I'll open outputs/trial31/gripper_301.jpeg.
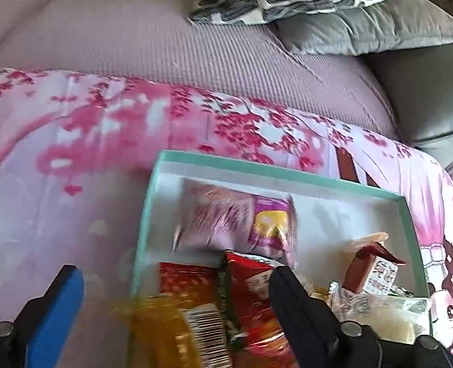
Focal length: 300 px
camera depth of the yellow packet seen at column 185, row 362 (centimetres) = 13.9
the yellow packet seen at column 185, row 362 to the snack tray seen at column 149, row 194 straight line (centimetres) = 12.9
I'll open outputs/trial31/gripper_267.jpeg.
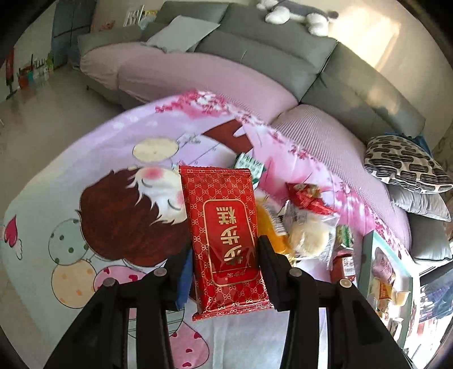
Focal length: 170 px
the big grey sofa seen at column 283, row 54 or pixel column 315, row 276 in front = pixel column 315, row 276
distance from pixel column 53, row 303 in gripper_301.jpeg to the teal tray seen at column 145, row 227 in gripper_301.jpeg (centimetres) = 13.3
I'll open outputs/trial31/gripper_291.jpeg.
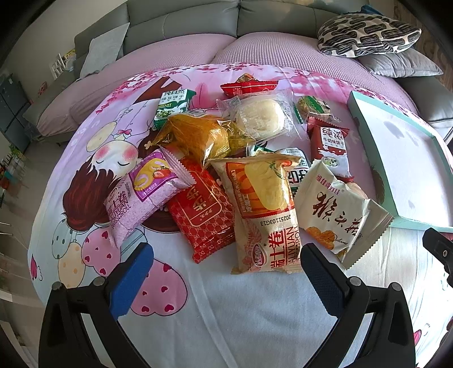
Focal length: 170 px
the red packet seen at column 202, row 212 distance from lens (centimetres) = 15.5
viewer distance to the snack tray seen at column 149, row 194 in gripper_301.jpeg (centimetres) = 22.3
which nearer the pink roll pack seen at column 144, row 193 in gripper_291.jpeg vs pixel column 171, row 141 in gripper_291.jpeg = pink roll pack seen at column 144, row 193 in gripper_291.jpeg
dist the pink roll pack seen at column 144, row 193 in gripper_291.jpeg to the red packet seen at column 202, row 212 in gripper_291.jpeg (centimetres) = 5.5
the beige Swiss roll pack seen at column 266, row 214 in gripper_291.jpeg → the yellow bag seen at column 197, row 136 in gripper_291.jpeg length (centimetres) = 9.7
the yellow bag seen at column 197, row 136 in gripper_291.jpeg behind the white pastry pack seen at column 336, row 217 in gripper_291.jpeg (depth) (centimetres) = 3.7
